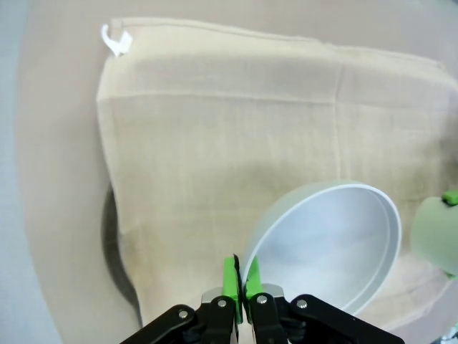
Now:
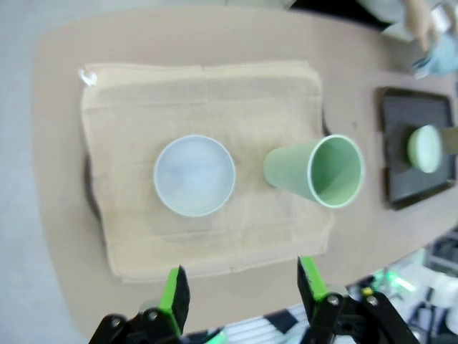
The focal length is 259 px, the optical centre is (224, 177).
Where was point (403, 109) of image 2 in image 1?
out of view
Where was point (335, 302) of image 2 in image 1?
on the gripper
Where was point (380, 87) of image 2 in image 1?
out of view
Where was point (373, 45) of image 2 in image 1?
out of view
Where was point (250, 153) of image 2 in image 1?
[395, 198]
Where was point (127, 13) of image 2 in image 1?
out of view
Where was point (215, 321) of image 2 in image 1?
out of view
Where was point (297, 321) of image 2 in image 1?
out of view
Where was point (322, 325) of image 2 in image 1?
on the gripper
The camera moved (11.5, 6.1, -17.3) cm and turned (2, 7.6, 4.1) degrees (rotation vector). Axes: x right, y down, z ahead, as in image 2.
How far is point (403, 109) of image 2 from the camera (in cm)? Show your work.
Match in image 1: out of view, so can't triangulate
Depth by eye ≈ 56.4 cm
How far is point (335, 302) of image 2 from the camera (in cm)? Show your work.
Match in image 1: it moves with the camera, so can't triangulate
Depth by eye ≈ 9.6 cm
